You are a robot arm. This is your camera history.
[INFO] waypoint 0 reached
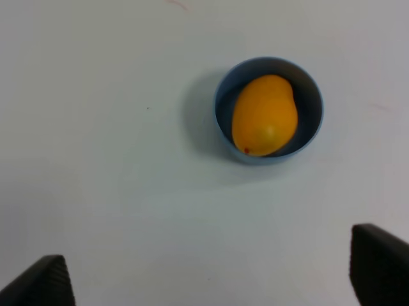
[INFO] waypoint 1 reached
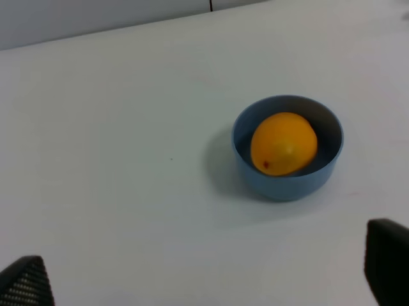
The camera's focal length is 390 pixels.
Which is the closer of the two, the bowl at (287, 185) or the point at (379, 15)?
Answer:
the bowl at (287, 185)
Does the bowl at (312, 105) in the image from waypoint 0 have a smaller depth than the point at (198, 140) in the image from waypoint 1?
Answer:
yep
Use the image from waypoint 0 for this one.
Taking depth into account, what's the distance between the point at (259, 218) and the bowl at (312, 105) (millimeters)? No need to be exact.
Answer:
134mm
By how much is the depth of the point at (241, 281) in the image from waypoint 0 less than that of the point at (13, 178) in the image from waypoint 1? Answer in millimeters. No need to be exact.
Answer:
83mm
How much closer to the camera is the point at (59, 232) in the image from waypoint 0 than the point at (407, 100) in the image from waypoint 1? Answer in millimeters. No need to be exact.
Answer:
87mm
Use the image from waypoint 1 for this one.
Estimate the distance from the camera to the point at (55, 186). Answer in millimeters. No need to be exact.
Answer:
470mm
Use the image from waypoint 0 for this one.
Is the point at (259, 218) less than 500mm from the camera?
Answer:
yep
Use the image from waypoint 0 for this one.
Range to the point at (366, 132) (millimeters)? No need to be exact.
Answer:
447mm
